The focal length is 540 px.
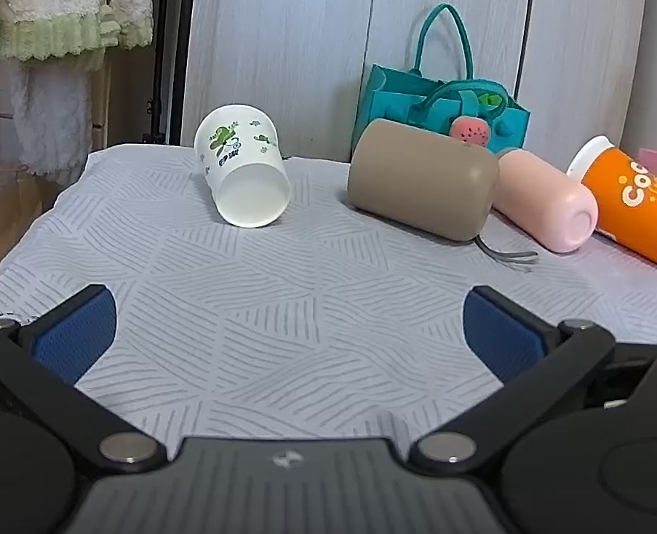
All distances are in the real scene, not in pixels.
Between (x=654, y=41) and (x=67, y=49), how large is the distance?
4.117 feet

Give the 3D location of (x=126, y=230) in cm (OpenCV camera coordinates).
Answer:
(-12.9, -2.1, 33.3)

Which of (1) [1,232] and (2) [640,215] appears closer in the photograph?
(2) [640,215]

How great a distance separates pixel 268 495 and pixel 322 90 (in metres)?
1.006

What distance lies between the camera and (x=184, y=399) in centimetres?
21.1

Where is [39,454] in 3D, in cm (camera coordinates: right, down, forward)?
(-3.5, 2.5, 5.8)

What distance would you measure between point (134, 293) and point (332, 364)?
4.32 inches

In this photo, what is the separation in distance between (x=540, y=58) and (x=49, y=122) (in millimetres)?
1019

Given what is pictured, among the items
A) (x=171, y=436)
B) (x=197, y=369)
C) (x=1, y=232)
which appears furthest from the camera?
(x=1, y=232)

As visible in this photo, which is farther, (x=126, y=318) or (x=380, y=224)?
(x=380, y=224)

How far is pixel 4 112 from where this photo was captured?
1025mm

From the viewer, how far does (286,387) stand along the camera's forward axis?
230 millimetres

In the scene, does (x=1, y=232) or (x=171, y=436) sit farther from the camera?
(x=1, y=232)

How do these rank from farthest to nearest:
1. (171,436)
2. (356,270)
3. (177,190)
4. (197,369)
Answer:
(177,190) → (356,270) → (197,369) → (171,436)

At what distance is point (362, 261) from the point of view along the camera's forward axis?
13.99 inches

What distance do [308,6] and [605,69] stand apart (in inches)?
28.18

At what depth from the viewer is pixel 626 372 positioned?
91 mm

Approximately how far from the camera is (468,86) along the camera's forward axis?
779 millimetres

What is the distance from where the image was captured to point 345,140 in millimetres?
1051

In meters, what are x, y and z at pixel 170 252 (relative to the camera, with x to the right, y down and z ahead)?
(-0.096, -0.008, 0.322)

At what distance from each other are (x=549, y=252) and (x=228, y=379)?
29.7 cm

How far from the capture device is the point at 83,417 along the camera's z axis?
0.224 feet

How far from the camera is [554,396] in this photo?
77 mm
